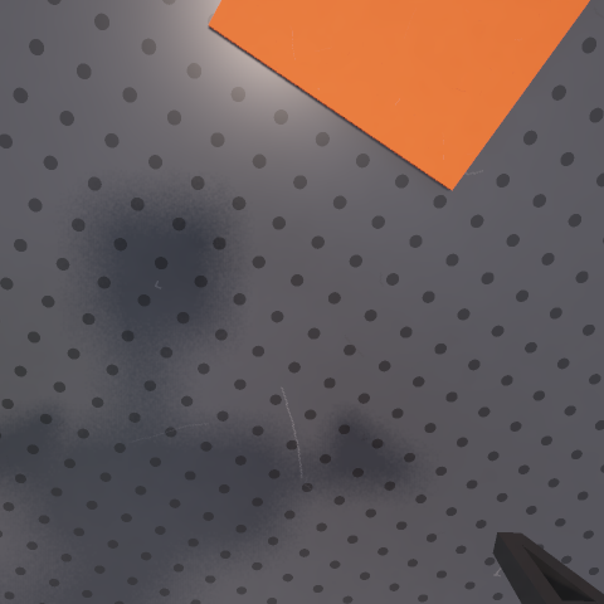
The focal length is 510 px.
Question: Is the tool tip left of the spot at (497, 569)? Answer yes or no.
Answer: Yes.

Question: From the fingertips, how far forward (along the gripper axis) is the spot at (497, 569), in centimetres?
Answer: 10.0 centimetres.

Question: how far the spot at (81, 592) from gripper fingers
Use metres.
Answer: 0.167 metres.

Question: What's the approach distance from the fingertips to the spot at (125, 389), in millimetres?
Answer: 95 millimetres.

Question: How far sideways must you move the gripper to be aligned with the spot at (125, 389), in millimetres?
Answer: Left: 42 millimetres.

